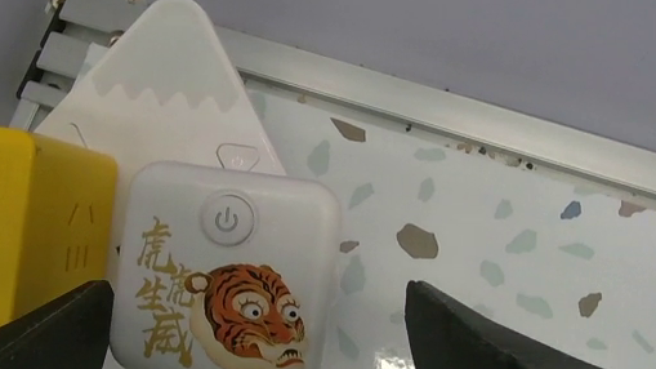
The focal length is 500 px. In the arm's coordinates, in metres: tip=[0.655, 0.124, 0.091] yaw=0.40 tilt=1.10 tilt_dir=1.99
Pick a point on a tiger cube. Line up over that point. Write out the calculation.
Tiger cube: pixel (226, 276)
Going straight down, the gripper lands at: (257, 292)
Error right in the image ≈ -0.007 m
Error up in the image ≈ 0.002 m
Image right, in the arm's axes = (cos(yaw), sin(yaw)) = (cos(0.40), sin(0.40)) = (0.921, 0.389)
Image up, in the arm's axes = (-sin(yaw), cos(yaw)) = (-0.389, 0.921)
Move = error right × image right + error up × image up = -0.007 × (0.921, 0.389) + 0.002 × (-0.389, 0.921) = (-0.007, -0.001) m
Target = tip + move = (0.655, 0.124) + (-0.007, -0.001) = (0.648, 0.123) m
Length of the move = √((-0.007)² + (-0.001)²) = 0.007 m
Lined up before the move (within 0.02 m)? 0.007 < 0.02, so yes
